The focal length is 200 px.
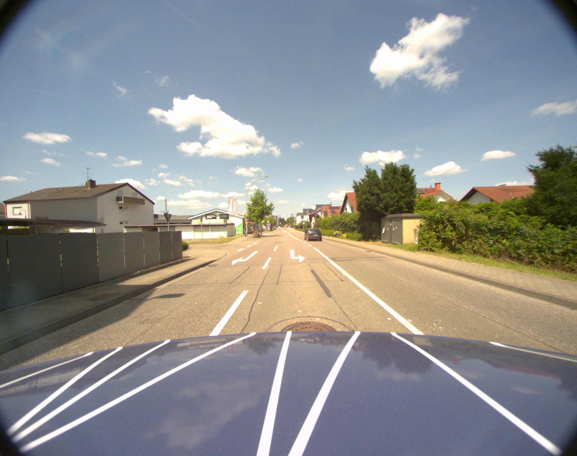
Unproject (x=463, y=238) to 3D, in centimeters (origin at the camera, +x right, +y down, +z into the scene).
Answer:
(859, 39, 1004)

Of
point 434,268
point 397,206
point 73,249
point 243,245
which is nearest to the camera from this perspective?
point 73,249

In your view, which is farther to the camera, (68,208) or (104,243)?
(68,208)

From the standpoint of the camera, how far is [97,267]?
5.74 metres

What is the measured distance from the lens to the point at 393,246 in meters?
13.6

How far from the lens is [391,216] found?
15.0 meters

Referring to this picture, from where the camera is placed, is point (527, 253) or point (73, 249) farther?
point (527, 253)

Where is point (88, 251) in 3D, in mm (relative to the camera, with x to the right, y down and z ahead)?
(-5461, 567, 5498)

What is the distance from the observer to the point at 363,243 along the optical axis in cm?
1723

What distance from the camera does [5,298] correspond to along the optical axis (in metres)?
3.87

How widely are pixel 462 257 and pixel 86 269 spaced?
566 inches

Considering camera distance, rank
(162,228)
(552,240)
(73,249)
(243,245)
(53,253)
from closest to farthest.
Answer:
(53,253) < (73,249) < (552,240) < (243,245) < (162,228)

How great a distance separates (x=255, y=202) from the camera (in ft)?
116

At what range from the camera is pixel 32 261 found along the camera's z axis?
4303 millimetres

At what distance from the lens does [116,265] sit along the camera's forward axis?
251 inches

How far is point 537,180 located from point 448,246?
24.5ft

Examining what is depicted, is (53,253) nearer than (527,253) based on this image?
Yes

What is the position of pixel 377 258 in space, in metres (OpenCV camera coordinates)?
(4.46, 1.45, 10.29)

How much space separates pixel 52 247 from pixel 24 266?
613 millimetres

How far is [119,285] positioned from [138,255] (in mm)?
1416

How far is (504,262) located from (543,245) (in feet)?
6.10

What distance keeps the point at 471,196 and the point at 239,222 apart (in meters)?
46.4

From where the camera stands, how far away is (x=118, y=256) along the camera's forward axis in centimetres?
646
